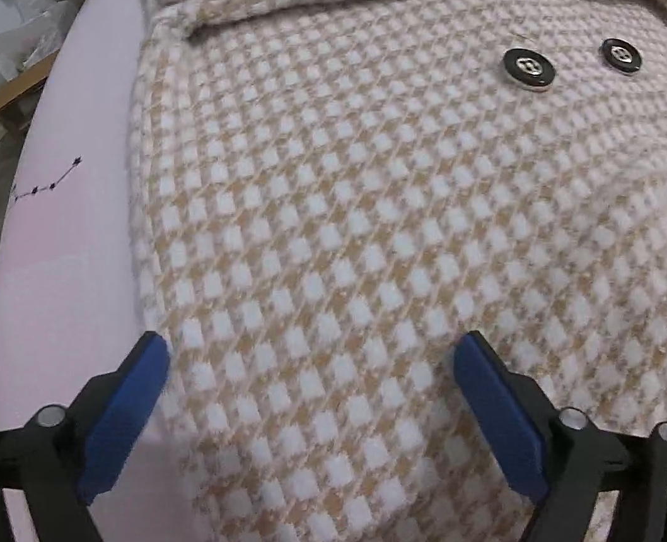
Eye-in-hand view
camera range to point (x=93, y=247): 13.7 centimetres.
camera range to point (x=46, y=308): 12.8 centimetres.
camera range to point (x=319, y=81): 15.3 centimetres.
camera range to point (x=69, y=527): 4.0 centimetres.
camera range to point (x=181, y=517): 10.5 centimetres.
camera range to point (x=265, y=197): 13.1 centimetres.
